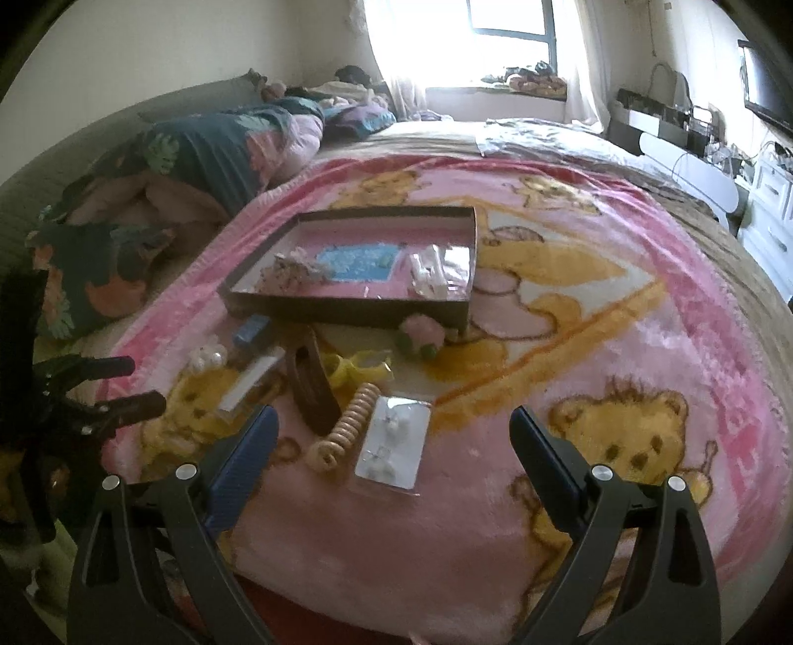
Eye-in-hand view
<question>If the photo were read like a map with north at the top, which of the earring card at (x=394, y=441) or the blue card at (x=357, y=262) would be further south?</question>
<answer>the earring card</answer>
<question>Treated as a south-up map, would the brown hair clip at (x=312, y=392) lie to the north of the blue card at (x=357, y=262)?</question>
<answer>yes</answer>
